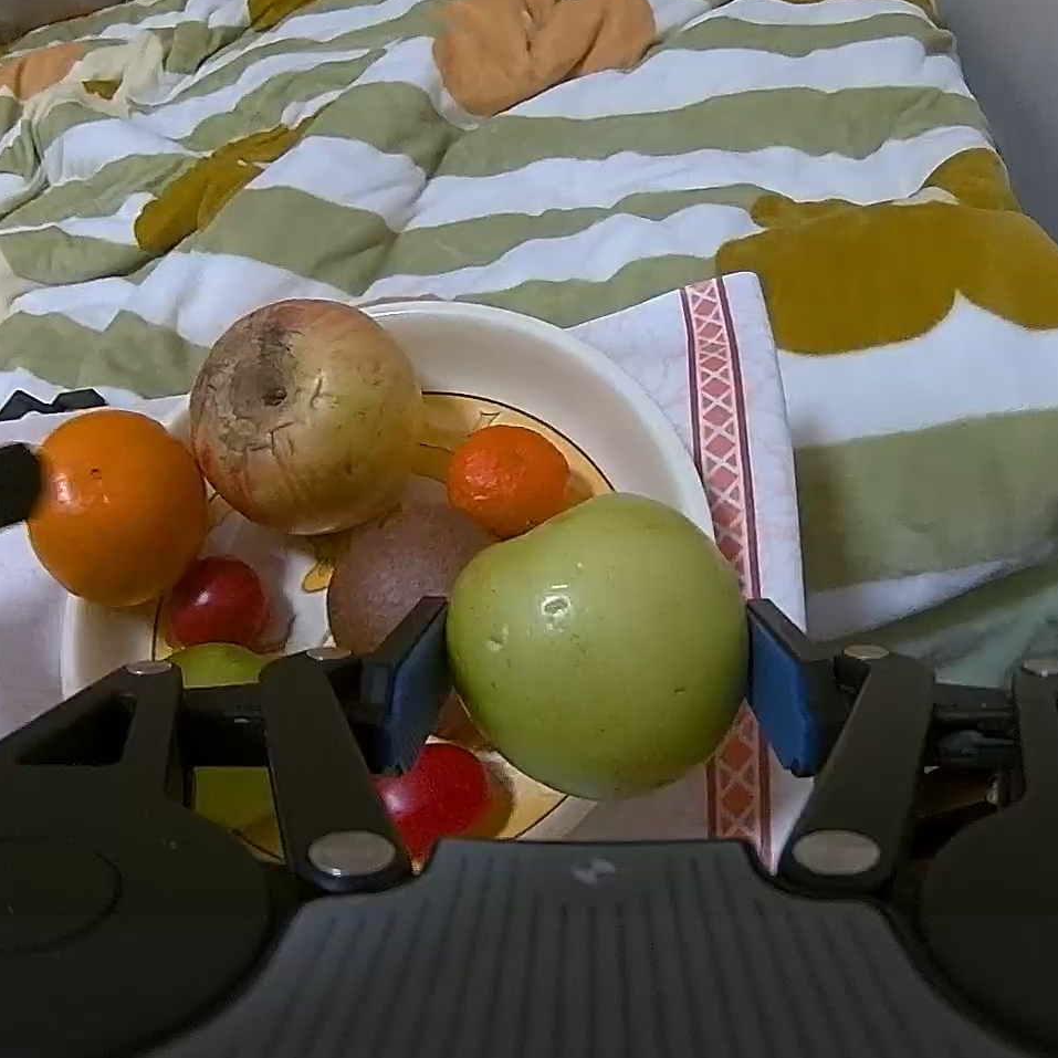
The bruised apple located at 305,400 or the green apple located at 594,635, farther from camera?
The bruised apple.
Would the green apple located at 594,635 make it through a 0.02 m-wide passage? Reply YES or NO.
NO.
